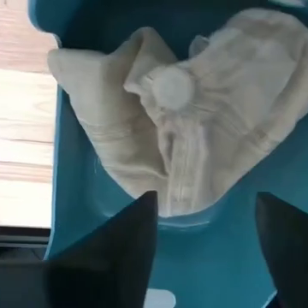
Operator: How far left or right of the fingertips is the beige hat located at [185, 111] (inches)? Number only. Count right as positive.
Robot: -0.4
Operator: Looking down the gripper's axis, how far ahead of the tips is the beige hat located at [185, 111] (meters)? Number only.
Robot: 0.052
